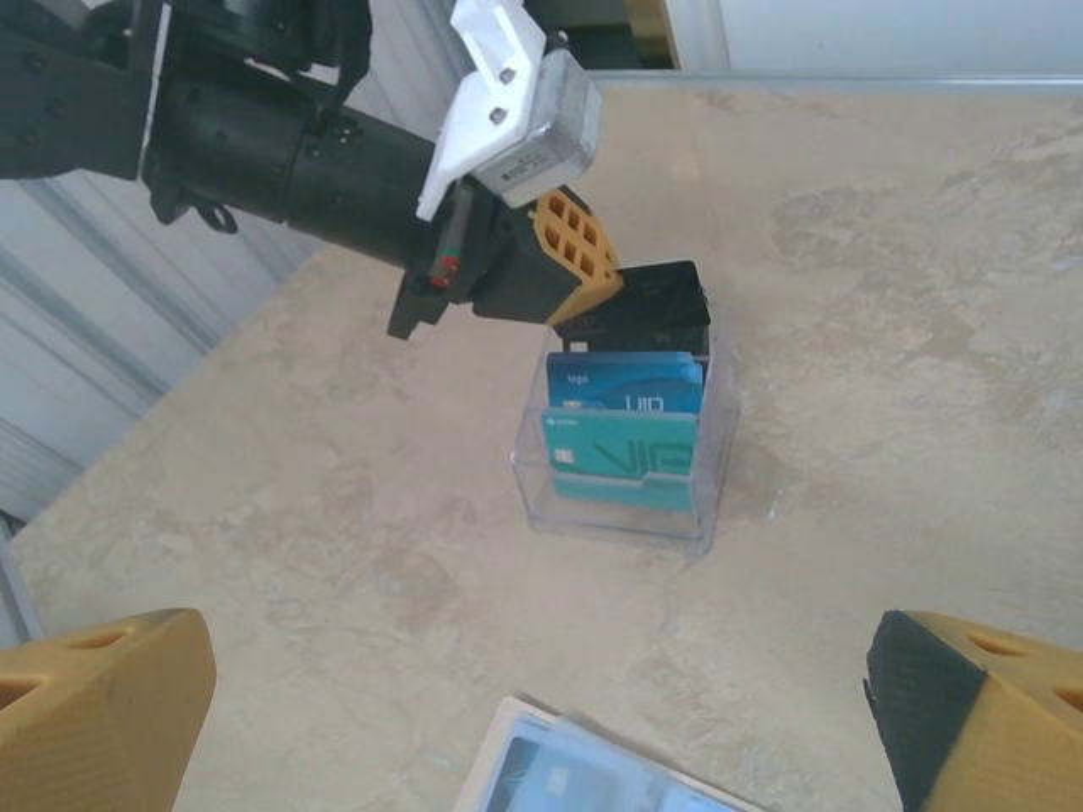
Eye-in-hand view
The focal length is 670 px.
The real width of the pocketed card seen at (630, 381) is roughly 31 millimetres.
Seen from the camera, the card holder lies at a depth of 363 millimetres.
